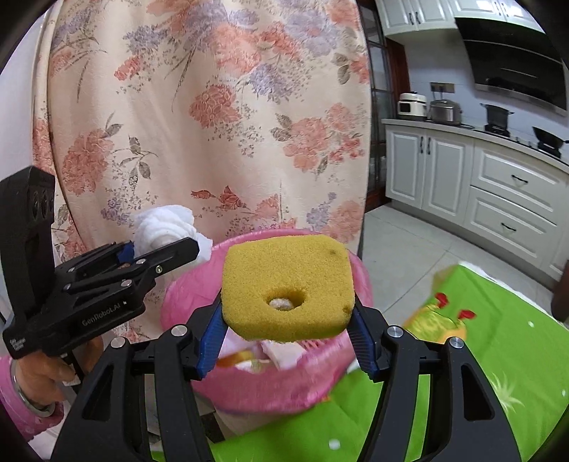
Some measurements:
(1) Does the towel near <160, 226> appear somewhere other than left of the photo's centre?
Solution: no
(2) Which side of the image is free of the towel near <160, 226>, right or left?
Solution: right
